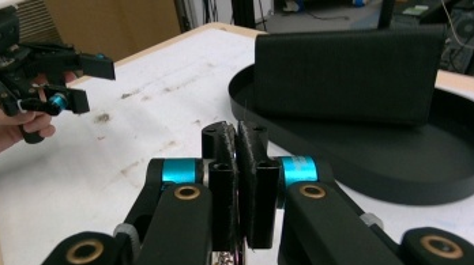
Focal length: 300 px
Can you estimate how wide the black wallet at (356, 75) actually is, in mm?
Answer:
94 millimetres
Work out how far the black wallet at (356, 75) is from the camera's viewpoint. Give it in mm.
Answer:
313 millimetres
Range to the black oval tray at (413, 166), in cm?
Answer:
27.3 centimetres
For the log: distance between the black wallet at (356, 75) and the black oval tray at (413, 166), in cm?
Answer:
11.0 centimetres
